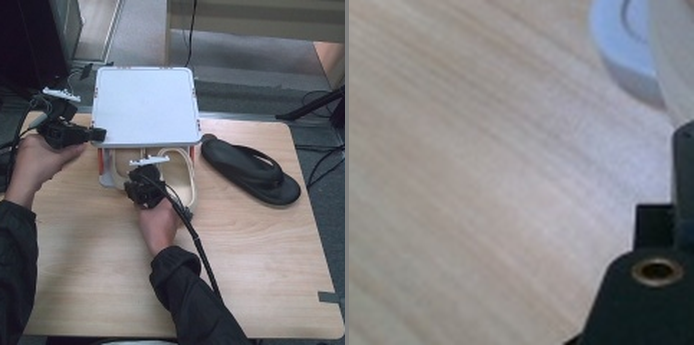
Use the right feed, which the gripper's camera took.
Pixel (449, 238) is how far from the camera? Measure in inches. Looks like 7.1in.
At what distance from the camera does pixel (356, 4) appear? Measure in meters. 0.238m from the camera.
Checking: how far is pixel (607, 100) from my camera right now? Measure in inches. About 7.0in from the camera.
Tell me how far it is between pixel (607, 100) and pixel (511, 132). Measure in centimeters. Somewhere around 2.9cm.
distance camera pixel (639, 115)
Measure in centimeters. 17.0cm.
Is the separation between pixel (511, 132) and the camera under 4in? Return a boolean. False
